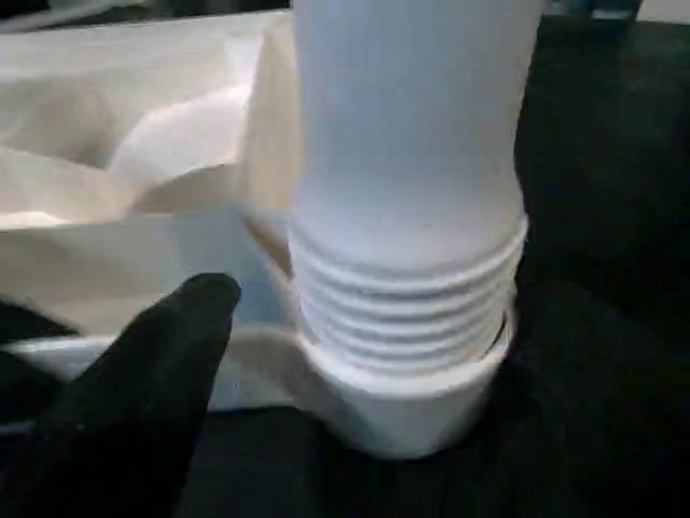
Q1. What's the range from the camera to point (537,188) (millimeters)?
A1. ~199 mm

